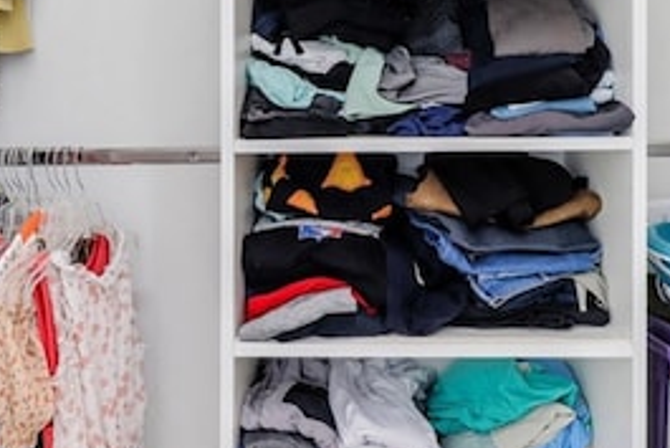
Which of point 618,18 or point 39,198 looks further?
point 39,198

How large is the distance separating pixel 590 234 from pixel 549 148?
0.82 ft

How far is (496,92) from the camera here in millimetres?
1306

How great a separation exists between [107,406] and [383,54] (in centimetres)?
75

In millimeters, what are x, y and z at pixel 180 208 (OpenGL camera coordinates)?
(-312, 36, -1716)

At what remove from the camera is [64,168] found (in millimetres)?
1669

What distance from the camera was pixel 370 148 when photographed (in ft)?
4.22

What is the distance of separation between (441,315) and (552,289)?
19cm

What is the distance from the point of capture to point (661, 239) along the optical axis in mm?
1501

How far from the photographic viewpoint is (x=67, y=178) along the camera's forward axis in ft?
5.50

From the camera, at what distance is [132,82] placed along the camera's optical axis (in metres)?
1.69

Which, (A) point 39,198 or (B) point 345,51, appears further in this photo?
(A) point 39,198

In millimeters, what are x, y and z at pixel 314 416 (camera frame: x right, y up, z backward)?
(-33, -314, -1441)

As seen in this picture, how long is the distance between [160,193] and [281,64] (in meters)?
0.49

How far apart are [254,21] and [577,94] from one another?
56cm

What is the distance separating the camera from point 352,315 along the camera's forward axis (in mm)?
1359

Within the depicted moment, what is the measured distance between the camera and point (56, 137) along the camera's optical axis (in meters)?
1.71

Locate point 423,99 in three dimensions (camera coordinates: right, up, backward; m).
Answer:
(0.14, 0.20, -1.33)

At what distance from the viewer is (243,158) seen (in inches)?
56.4

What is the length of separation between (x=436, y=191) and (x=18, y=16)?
88 cm
